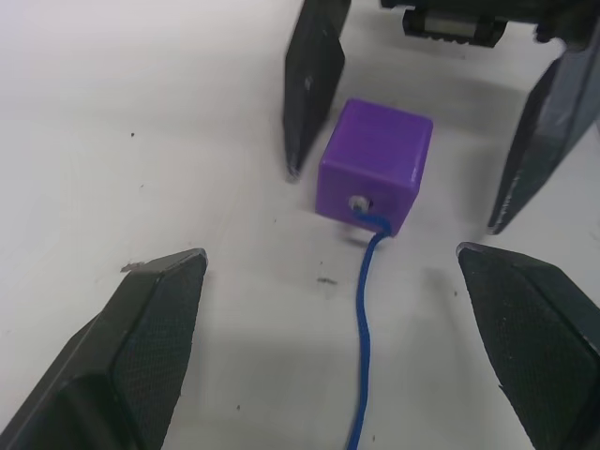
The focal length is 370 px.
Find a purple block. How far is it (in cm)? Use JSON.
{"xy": [376, 154], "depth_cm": 10.6}
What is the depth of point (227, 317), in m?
0.107
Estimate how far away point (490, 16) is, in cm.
11.9
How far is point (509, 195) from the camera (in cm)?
10.3
